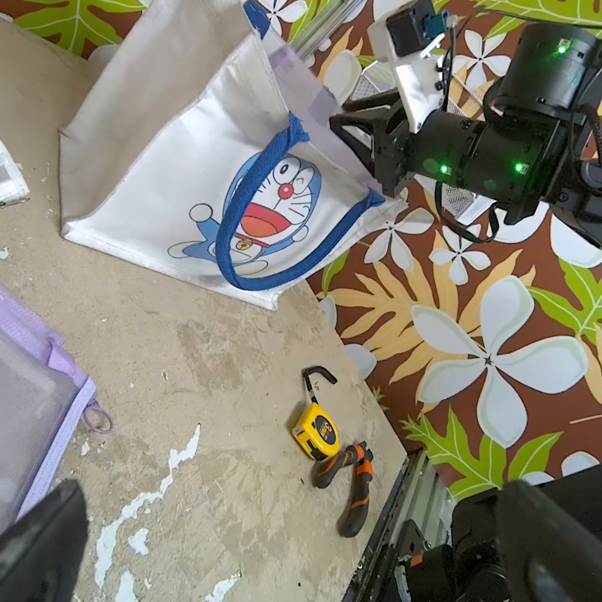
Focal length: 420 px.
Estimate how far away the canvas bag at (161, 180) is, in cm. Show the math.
Actual size ≈ 22.4 cm
Endpoints: (80, 243), (280, 91)
Size in pixels = √((280 − 80)² + (243 − 91)²) = 251 px
Distance = focal length × actual size / size in pixels = 420 × 22.4 / 251 = 37.5 cm
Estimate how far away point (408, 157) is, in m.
0.385
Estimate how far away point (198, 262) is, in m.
0.474
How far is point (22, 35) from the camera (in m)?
0.510
